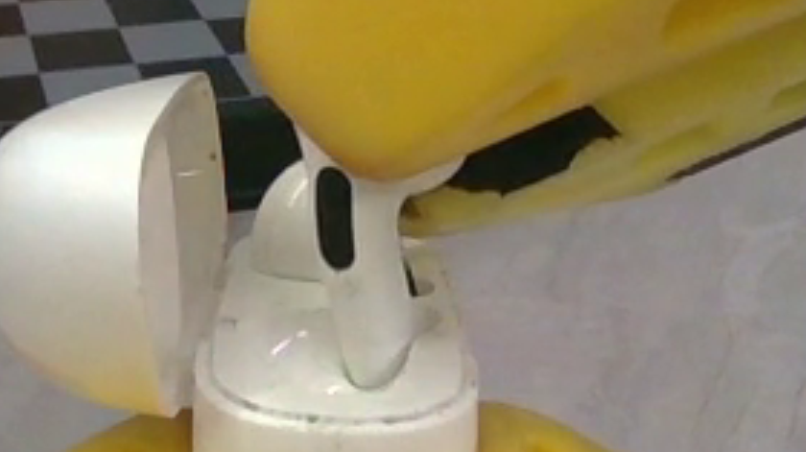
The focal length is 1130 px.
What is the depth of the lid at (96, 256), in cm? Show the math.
True size ≈ 2.1 cm
Endpoints: (96, 93), (96, 401)
Apparent size = 401 − 93 = 308 px
Depth = focal length × true size / apparent size = 1130 × 2.1 / 308 = 7.7 cm
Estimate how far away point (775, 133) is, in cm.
11.2
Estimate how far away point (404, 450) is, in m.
0.07
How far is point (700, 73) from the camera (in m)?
0.09
